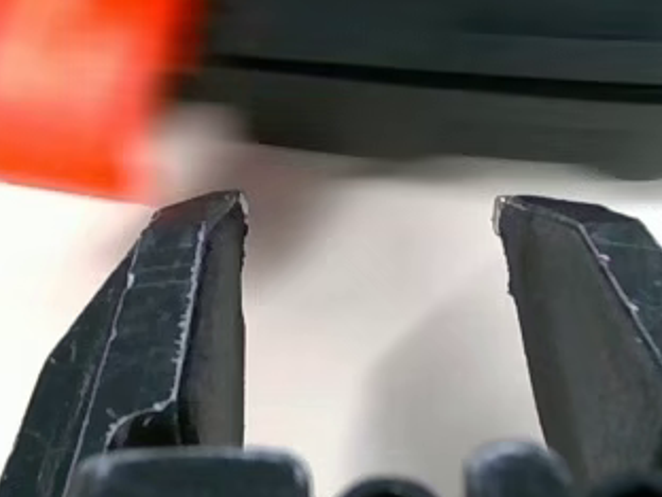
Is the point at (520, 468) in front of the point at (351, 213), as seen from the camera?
Yes.

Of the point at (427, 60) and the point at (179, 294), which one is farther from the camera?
The point at (427, 60).

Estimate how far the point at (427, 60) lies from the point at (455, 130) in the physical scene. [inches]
0.7 inches.

